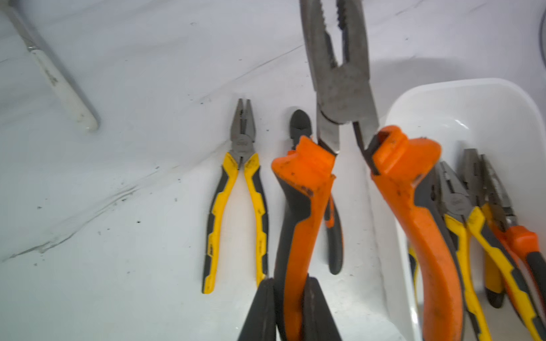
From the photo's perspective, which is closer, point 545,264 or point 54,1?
point 545,264

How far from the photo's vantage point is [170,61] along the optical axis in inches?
9.04

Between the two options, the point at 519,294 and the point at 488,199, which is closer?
the point at 519,294

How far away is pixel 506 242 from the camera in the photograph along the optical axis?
0.670 feet

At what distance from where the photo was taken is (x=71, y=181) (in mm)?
220

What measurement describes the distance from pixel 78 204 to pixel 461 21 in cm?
46.3

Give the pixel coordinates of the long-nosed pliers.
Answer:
(338, 80)

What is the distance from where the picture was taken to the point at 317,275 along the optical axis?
9.26 inches

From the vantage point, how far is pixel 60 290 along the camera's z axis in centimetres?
21.7

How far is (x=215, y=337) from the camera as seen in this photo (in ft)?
0.742

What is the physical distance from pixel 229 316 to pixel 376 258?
16.2 cm

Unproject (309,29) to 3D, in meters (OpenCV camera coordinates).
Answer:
(0.013, -0.046, 0.076)

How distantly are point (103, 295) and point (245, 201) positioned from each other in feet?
0.495

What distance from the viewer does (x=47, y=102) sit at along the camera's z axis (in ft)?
0.722

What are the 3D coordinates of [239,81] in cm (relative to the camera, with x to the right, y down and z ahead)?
(-3.5, -8.8, 23.4)

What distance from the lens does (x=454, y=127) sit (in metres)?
0.253

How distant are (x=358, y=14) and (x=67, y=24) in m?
0.284
